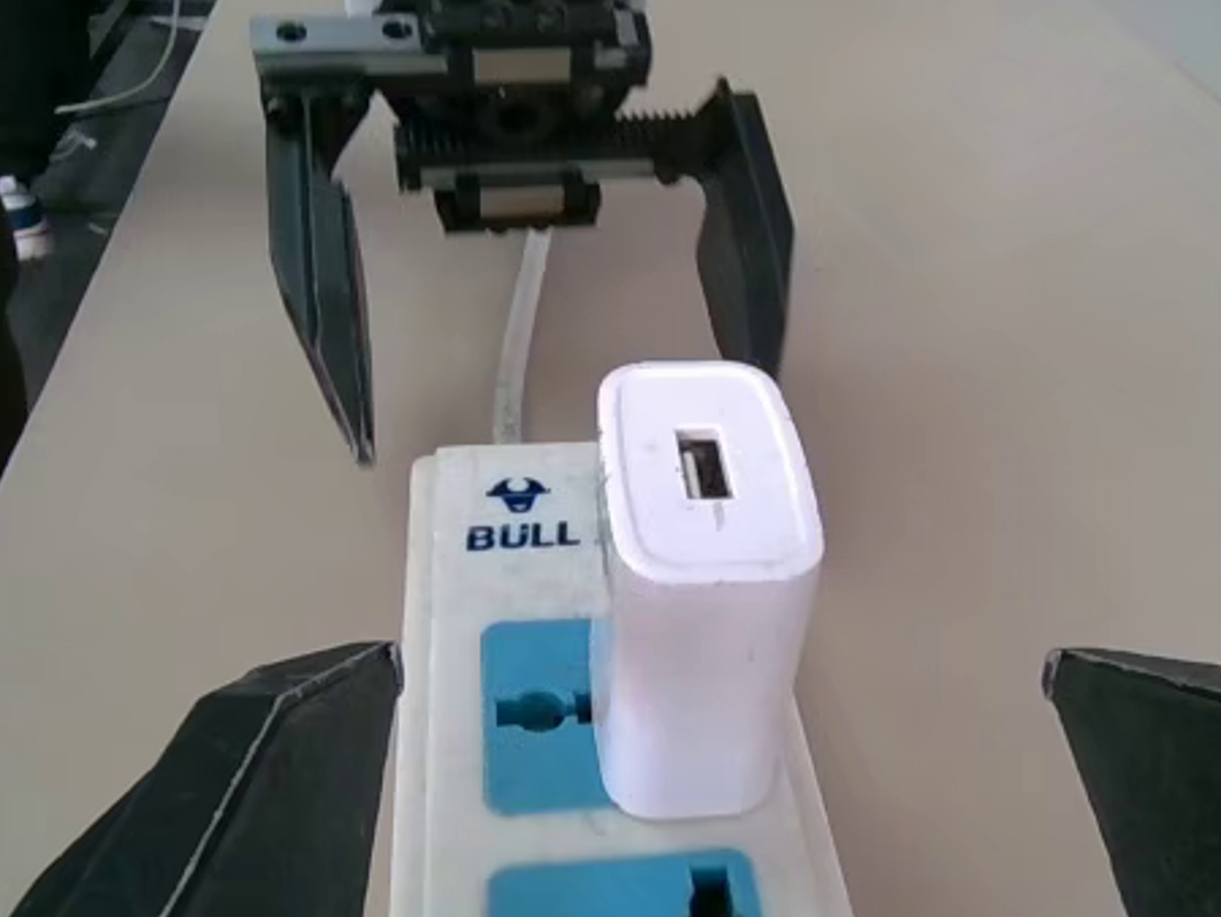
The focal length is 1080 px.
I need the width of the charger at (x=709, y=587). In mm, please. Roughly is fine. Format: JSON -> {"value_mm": 23}
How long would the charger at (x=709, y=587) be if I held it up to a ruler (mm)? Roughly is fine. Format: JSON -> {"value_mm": 59}
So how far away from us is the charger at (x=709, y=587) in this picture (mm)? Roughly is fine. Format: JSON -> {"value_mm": 115}
